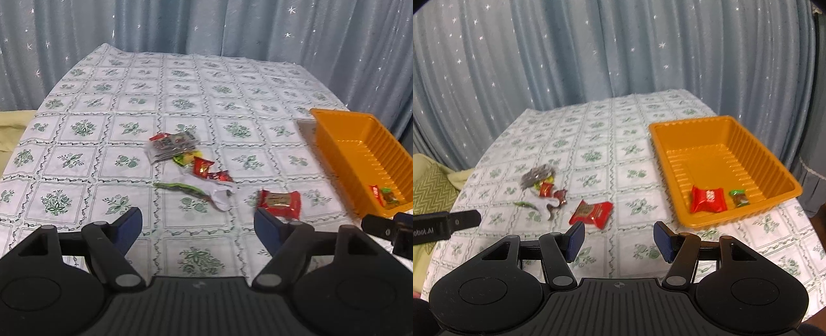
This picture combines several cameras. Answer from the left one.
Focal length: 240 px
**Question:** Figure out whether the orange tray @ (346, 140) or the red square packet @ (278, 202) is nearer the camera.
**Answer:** the red square packet

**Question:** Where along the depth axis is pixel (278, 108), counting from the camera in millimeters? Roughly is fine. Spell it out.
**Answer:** five hundred fifty-one millimetres

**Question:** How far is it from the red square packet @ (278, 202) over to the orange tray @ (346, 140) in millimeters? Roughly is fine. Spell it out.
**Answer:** three hundred thirteen millimetres

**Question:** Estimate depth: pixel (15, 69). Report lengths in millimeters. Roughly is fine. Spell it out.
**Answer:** six hundred ninety-six millimetres

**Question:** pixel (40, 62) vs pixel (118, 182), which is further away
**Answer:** pixel (40, 62)

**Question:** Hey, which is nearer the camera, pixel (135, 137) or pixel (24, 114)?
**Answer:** pixel (135, 137)

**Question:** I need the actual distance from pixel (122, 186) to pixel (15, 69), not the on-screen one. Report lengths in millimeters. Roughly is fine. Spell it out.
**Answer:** eight hundred sixty-five millimetres

